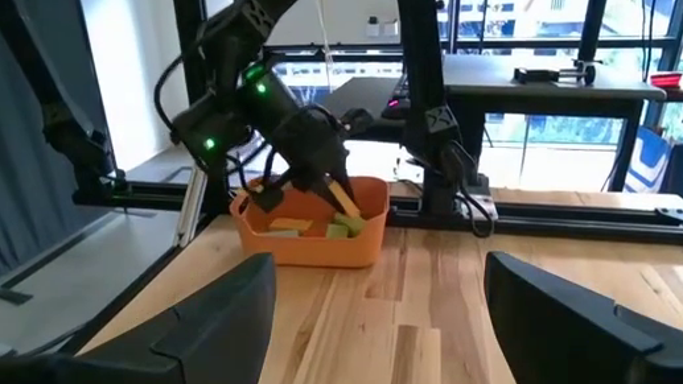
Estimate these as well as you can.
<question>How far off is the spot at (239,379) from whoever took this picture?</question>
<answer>8 centimetres</answer>
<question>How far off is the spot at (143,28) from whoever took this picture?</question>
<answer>306 centimetres</answer>
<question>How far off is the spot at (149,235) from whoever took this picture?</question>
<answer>241 centimetres</answer>
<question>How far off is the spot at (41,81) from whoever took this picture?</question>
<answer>60 centimetres</answer>
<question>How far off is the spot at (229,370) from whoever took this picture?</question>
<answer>7 centimetres</answer>
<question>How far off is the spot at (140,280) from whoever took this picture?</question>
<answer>54 centimetres</answer>
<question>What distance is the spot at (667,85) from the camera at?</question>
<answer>192 centimetres</answer>
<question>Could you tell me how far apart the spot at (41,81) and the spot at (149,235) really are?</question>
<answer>197 centimetres</answer>
